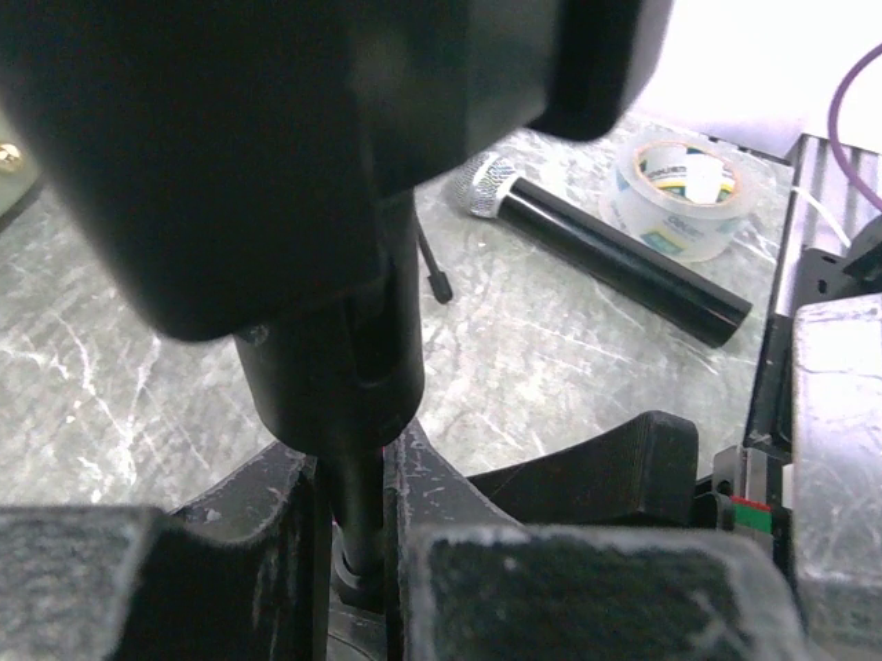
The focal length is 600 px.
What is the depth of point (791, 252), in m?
0.479
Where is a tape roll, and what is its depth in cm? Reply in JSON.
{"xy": [680, 198], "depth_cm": 48.2}
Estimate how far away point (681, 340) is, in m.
0.414
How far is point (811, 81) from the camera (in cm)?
55.3
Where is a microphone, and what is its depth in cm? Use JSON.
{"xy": [500, 196], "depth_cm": 45.1}
